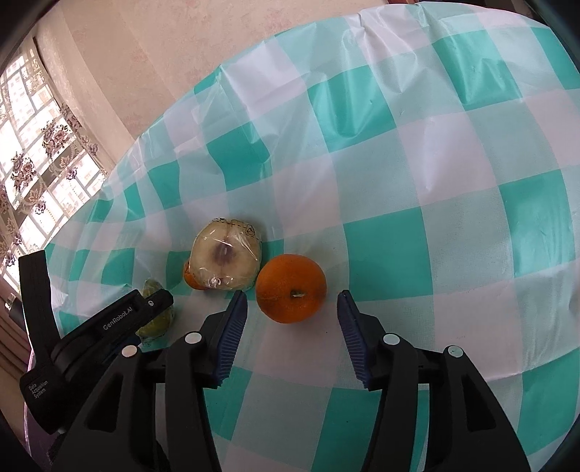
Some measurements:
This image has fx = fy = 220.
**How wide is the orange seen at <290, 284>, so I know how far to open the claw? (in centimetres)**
It measures about 4.2 cm.

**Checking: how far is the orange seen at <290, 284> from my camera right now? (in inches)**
About 4.8 in from the camera.

